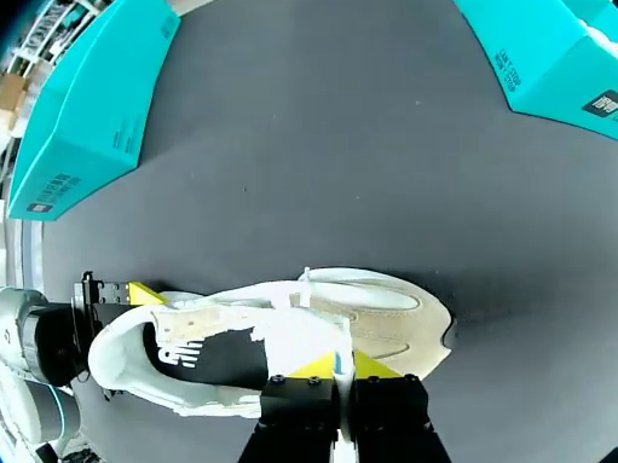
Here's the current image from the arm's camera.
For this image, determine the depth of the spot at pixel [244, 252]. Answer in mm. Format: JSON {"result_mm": 222}
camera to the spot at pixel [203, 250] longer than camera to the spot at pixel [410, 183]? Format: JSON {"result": true}
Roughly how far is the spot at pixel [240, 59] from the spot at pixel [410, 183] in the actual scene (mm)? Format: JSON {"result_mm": 243}
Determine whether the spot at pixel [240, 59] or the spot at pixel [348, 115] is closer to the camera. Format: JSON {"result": "spot at pixel [348, 115]"}
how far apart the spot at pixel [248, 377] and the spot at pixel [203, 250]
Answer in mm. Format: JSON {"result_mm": 124}
